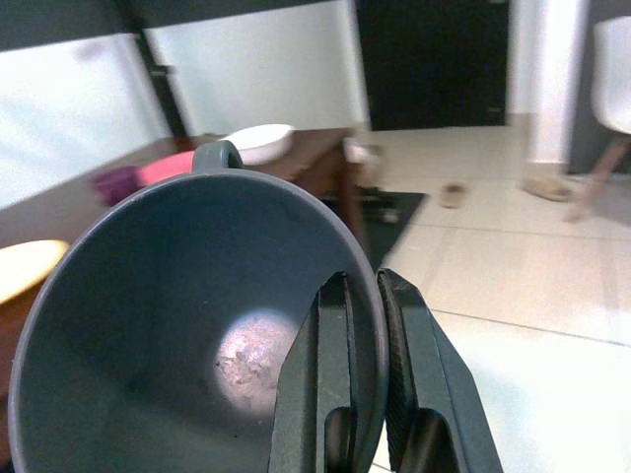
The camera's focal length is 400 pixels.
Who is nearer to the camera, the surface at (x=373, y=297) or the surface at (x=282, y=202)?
the surface at (x=373, y=297)
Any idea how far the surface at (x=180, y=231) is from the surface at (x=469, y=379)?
3.3 inches
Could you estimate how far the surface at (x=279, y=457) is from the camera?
2.4 inches
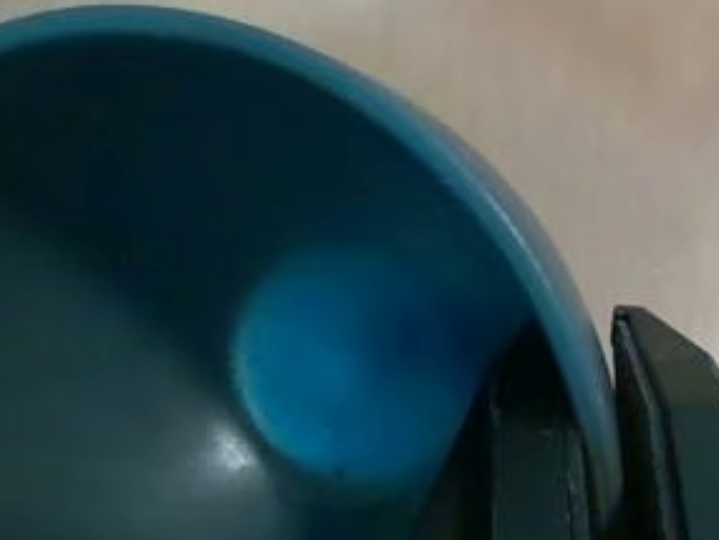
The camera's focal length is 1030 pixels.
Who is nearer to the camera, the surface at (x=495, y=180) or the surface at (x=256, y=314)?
the surface at (x=495, y=180)
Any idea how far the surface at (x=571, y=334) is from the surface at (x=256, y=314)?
2.8 inches
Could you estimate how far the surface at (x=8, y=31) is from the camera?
3.4 inches
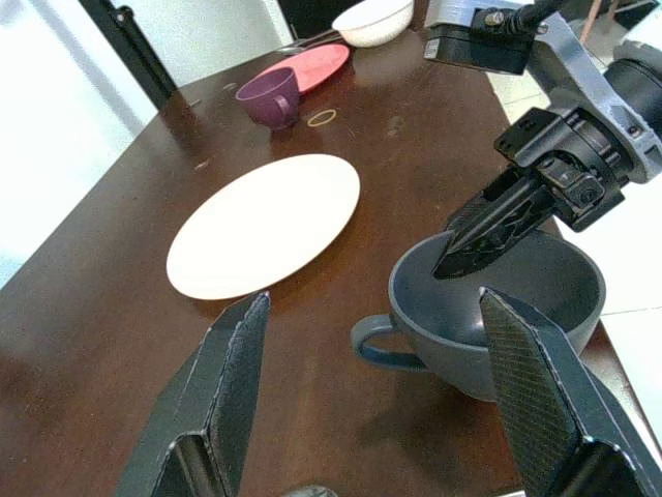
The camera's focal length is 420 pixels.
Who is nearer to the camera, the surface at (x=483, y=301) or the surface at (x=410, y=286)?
the surface at (x=483, y=301)
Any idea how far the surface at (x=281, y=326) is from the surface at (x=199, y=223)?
8.2 inches
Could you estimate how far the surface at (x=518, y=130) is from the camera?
8.4 inches
